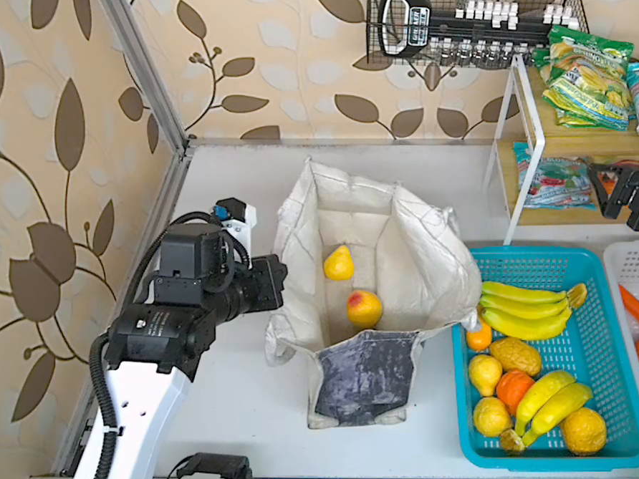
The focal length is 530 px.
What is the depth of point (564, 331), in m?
0.93
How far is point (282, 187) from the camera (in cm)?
78.5
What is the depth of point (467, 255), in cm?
78.5
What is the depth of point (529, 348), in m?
0.87
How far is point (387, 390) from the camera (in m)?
0.75
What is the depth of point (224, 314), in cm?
59.9
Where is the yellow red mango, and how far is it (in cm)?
(364, 308), 90.6 cm
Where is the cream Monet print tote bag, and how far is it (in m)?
(418, 257), 0.847 m
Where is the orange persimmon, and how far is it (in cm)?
(513, 386), 81.4 cm
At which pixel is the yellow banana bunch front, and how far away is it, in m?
(551, 399), 0.786 m
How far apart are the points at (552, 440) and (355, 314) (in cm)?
37.0
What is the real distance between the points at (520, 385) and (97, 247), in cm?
77.2
